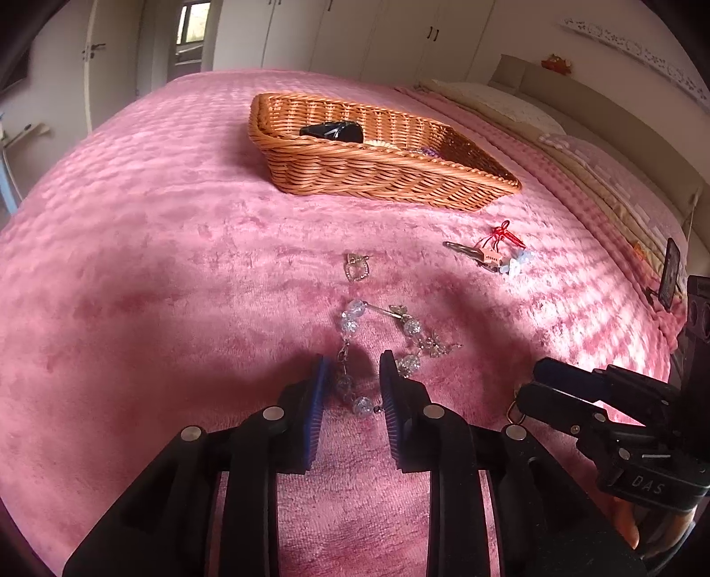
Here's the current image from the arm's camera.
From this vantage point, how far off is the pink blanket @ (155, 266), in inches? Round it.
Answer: 5 in
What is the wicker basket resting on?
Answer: The wicker basket is on the pink blanket that covers the bed.
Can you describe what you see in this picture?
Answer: I see a bedroom with a pink-covered bed holding a woven basket, a clear beaded bracelet and a few small trinkets, with black gripper jaws in the foreground.
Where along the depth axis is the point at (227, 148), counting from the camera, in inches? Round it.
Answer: 10 in
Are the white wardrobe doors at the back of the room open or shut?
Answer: The white wardrobe doors are shut.
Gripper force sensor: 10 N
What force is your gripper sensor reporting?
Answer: 10 N
